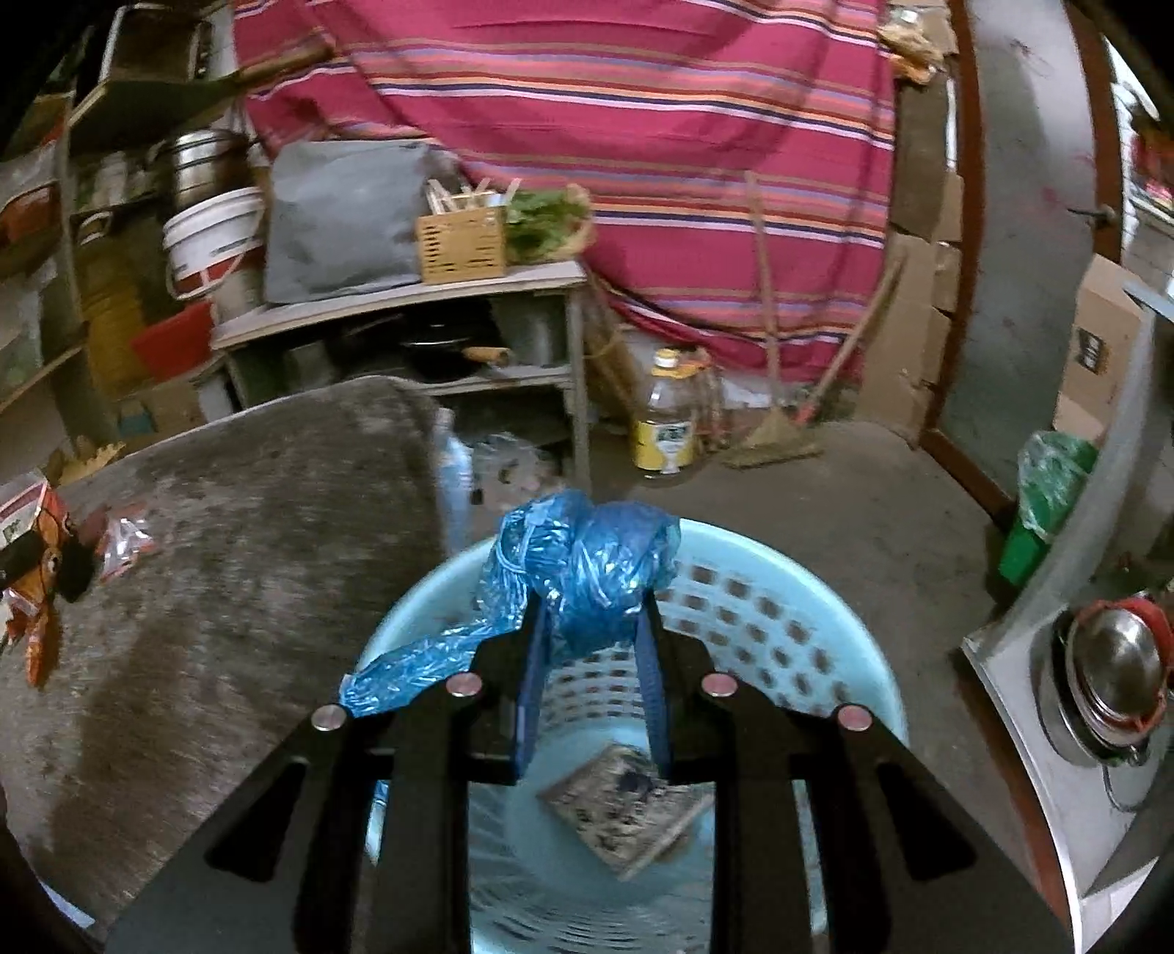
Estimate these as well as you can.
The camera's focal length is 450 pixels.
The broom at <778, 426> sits 122.6 cm from the camera.
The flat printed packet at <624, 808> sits 28.4 cm from the camera.
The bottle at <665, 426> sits 105.8 cm from the camera.
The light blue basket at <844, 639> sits 19.8 cm from the camera.
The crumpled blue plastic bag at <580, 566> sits 11.4 cm from the camera.
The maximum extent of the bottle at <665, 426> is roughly 32.1 cm.
